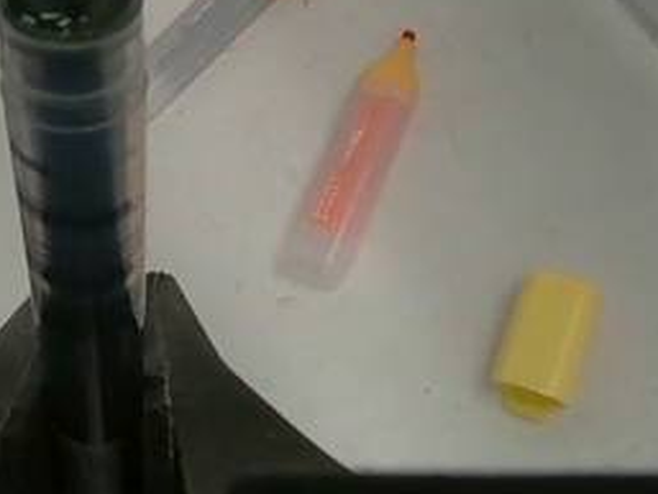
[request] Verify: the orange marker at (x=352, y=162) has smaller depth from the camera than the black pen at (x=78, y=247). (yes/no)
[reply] No
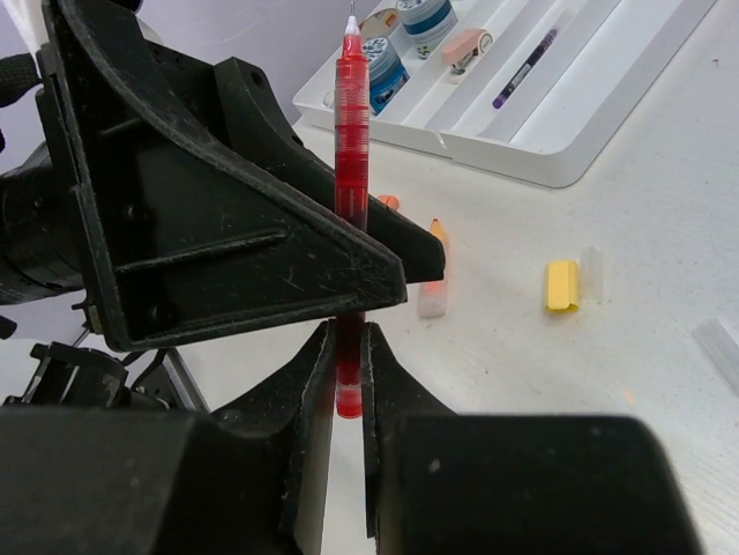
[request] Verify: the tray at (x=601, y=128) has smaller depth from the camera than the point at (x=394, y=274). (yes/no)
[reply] No
